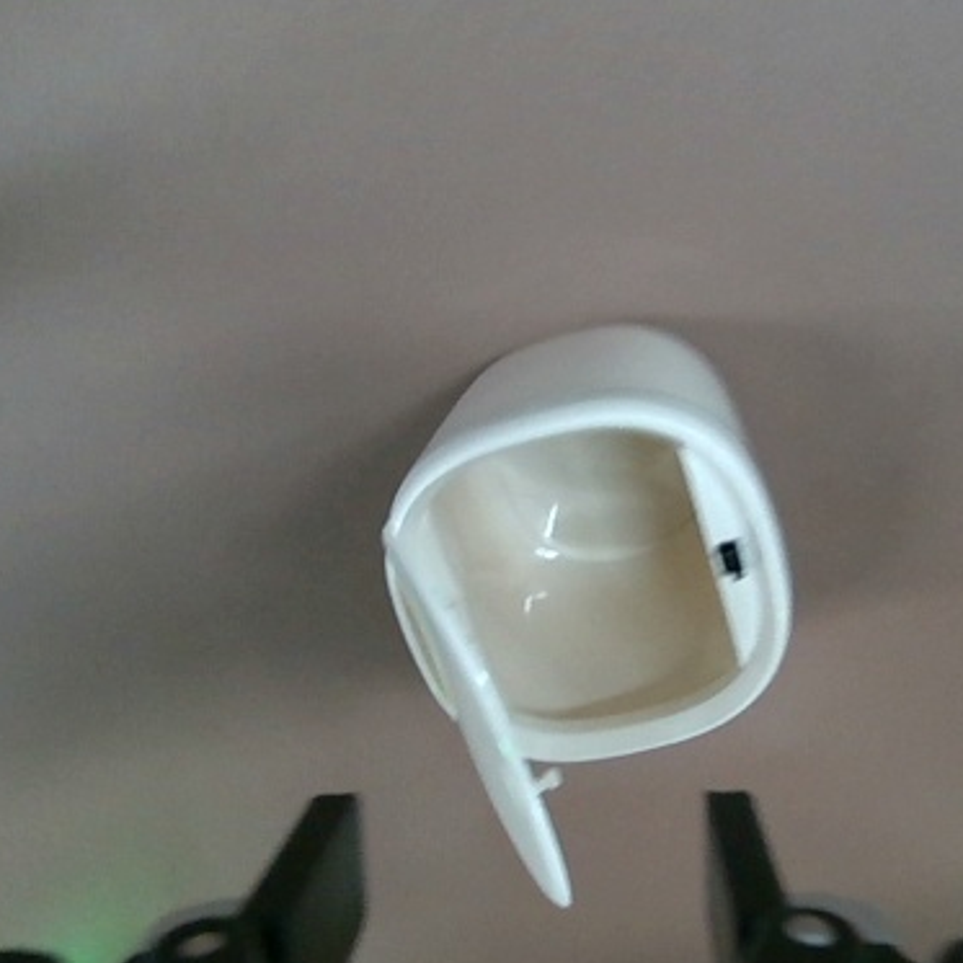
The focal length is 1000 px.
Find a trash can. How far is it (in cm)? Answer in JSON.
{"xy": [618, 558], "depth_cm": 43.0}
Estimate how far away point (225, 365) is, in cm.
44.4
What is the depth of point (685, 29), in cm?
38.7
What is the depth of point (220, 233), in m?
0.42
